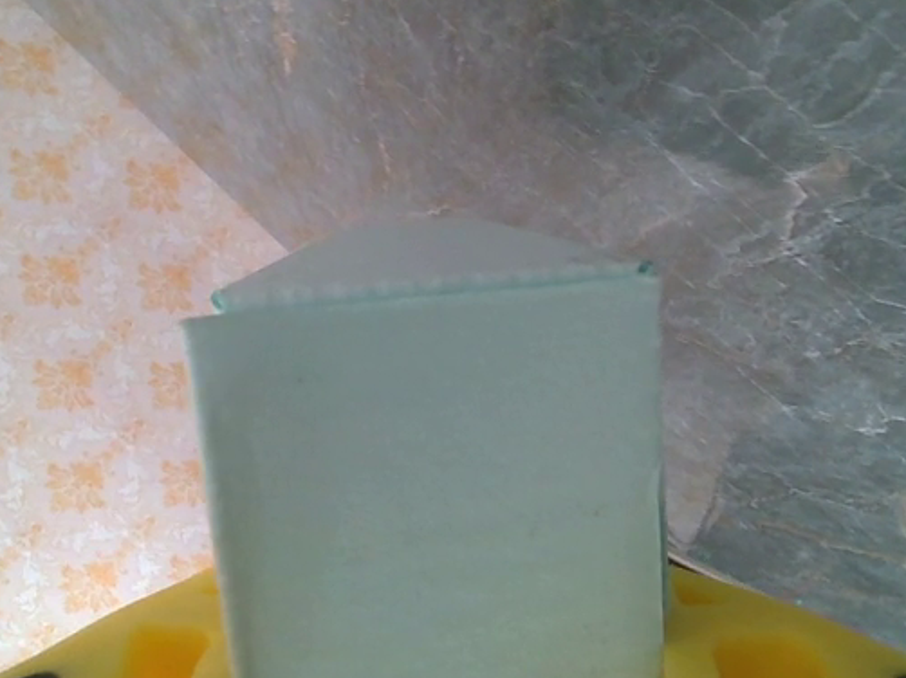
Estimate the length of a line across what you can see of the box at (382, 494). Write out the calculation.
Actual size: about 4.0 cm
Opposite edges: (207, 499), (662, 487)
Size in pixels = sqrt((662 - 207)^2 + (499 - 487)^2) = 455 px
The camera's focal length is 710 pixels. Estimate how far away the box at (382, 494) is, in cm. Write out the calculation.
Distance = focal length * actual size / size in pixels = 710 * 4.0 / 455 = 6.2 cm
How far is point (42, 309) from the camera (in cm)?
61.8
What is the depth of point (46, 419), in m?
0.623
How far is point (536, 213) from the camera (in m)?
0.226
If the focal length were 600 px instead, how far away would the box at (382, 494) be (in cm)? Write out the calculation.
Distance = focal length * actual size / size in pixels = 600 * 4.0 / 455 = 5.3 cm
